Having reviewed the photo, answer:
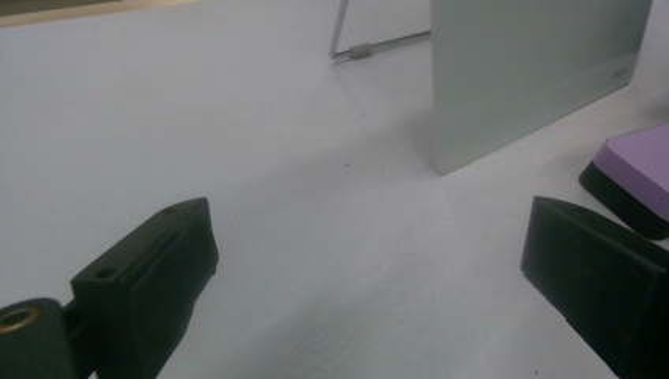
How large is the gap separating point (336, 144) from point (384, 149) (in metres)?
0.029

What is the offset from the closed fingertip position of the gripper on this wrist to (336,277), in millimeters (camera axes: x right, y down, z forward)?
(-9, 31, 35)

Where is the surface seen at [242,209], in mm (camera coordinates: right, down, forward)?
(-45, 10, 171)

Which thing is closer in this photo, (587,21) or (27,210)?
(27,210)

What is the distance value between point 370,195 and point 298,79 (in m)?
0.126

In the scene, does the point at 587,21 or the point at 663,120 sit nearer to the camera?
the point at 587,21

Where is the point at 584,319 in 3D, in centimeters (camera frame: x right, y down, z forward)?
(5.2, 2.7, 7.0)

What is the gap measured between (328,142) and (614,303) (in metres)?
0.163

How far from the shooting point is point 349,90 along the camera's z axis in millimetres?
251

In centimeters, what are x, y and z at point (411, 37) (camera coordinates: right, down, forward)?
(7.0, -13.7, 30.7)

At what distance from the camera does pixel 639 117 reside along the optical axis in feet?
0.791

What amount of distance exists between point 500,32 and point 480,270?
4.79 inches

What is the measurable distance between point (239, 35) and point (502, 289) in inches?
11.74

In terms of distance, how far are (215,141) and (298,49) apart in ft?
0.441

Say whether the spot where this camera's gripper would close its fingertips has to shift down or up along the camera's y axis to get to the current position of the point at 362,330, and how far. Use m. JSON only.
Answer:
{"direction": "down", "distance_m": 0.048}

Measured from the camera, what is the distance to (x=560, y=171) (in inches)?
7.85

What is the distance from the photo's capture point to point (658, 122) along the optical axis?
0.780 ft

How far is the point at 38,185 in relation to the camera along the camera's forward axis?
176 millimetres

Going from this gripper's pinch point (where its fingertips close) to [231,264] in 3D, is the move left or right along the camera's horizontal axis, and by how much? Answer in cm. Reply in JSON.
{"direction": "left", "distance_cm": 5.5}

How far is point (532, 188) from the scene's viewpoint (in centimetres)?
18.9

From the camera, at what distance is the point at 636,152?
169 millimetres

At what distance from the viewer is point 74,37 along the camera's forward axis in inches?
12.24

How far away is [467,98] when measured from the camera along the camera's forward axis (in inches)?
7.10

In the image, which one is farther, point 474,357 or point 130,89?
point 130,89

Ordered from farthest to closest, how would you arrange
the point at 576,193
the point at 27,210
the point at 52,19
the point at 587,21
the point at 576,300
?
1. the point at 52,19
2. the point at 587,21
3. the point at 576,193
4. the point at 27,210
5. the point at 576,300

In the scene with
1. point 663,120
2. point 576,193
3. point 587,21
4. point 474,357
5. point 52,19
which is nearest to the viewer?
point 474,357

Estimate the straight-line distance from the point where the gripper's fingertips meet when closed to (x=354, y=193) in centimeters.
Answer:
6.9
